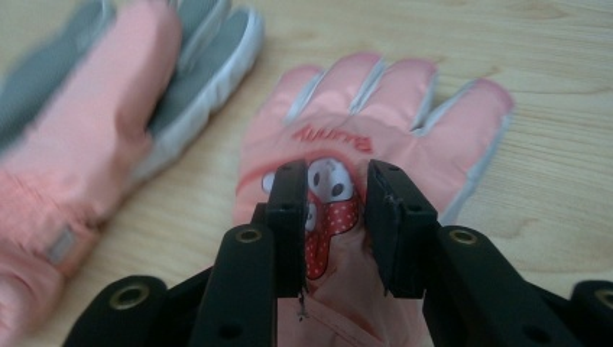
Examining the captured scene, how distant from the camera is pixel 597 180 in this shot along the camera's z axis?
164 millimetres

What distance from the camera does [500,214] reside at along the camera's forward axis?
0.513ft

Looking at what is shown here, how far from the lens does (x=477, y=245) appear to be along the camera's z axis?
66 mm

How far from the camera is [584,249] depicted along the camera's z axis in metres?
0.149

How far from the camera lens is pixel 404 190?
8.3 cm

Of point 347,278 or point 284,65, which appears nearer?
point 347,278

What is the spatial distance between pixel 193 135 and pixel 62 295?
0.093 m

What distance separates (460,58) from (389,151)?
11.6 cm

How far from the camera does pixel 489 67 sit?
0.197 metres

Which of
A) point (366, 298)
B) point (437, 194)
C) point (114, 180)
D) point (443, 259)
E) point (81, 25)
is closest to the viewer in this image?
point (443, 259)

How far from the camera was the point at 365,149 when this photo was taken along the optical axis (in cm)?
12.6

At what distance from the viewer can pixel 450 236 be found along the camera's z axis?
6.9 centimetres

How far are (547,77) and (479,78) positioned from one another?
4.2cm

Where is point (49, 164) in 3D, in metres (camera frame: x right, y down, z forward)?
(-0.105, -0.004, 0.128)

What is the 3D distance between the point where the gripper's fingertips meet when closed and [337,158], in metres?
0.014

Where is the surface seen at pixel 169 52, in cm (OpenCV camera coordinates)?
(-6.4, -5.7, 14.7)

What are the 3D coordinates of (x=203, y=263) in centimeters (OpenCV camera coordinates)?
(-4.8, 4.2, 14.6)

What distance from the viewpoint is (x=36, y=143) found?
130mm

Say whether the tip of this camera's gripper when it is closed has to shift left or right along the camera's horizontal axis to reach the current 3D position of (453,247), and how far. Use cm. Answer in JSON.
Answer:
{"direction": "right", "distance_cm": 2.1}

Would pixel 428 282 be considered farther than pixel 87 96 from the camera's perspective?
No

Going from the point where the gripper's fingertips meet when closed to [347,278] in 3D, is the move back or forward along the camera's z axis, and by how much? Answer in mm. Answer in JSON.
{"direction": "back", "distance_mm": 17}

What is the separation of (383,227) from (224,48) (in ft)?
0.414

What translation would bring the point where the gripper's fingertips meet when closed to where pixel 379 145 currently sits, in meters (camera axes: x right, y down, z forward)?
(0.022, -0.018, 0.018)

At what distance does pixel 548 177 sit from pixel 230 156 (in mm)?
170

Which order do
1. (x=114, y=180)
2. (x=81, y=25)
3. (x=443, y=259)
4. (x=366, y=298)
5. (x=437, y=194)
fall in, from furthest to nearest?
(x=81, y=25)
(x=114, y=180)
(x=437, y=194)
(x=366, y=298)
(x=443, y=259)

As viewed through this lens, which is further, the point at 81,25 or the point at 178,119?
the point at 81,25

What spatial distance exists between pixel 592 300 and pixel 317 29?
20.1 centimetres
